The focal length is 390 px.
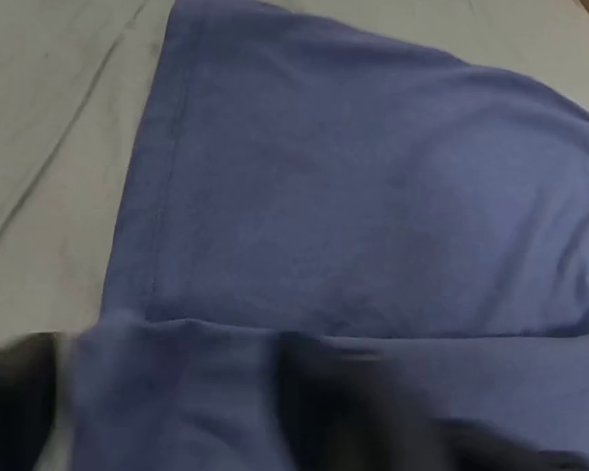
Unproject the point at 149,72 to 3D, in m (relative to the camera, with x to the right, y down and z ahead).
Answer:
(-0.074, -0.087, 0.181)

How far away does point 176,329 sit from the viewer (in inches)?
5.26

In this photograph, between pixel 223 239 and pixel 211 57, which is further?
pixel 211 57

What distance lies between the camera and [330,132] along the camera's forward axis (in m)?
0.20

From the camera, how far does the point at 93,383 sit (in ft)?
0.40

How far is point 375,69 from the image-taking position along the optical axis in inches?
9.01

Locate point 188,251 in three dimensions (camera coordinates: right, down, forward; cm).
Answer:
(-4.1, 0.7, 14.9)

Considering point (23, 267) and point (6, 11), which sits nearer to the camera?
point (23, 267)

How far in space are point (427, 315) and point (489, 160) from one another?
4.47 inches

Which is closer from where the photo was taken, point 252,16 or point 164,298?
point 164,298

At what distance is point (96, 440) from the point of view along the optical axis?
0.11 meters

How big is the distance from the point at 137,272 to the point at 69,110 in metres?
0.09

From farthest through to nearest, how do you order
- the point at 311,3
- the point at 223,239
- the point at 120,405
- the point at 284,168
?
1. the point at 311,3
2. the point at 284,168
3. the point at 223,239
4. the point at 120,405

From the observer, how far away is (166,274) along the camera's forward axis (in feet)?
0.47

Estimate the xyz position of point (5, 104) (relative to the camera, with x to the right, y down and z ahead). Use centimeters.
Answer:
(-14.2, -6.3, 14.6)

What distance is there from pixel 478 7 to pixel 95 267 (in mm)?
450

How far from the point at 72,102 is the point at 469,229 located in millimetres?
215

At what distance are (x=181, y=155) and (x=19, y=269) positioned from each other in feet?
0.28

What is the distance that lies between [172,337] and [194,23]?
0.18 metres

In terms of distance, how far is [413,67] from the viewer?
0.24 m

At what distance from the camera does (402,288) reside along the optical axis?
0.17 m

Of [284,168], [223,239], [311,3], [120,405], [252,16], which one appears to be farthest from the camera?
[311,3]

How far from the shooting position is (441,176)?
0.21 m
